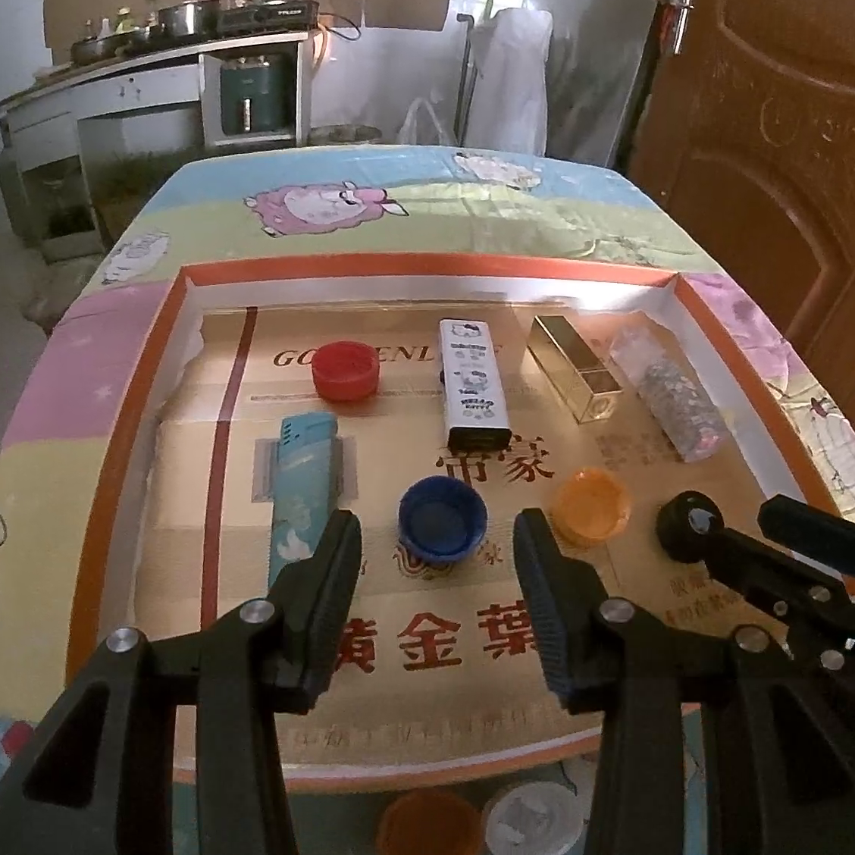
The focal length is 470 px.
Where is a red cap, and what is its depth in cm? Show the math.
Location: (344, 373)
Edges: (311, 373), (380, 373)
Size in the image = 380 - 311 = 69 px
Actual size: about 2.9 cm
Depth = focal length * actual size / size in the image = 470 * 2.9 / 69 = 19.8 cm
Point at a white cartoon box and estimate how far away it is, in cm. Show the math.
Location: (474, 383)
Edges: (443, 389), (501, 381)
Size in the image = sqrt((501 - 443)^2 + (389 - 381)^2) = 59 px
Actual size: about 2.6 cm
Depth = focal length * actual size / size in the image = 470 * 2.6 / 59 = 20.7 cm
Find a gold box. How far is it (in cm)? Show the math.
Location: (574, 355)
Edges: (550, 382), (593, 352)
Size in the image = sqrt((593 - 550)^2 + (382 - 352)^2) = 52 px
Actual size: about 2.5 cm
Depth = focal length * actual size / size in the image = 470 * 2.5 / 52 = 22.6 cm
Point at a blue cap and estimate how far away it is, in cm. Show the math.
Location: (443, 527)
Edges: (443, 475), (443, 567)
Size in the image = 567 - 475 = 92 px
Actual size: about 3.2 cm
Depth = focal length * actual size / size in the image = 470 * 3.2 / 92 = 16.3 cm
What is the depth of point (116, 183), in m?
1.33
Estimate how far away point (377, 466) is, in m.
0.18
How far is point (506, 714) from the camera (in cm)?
12.4
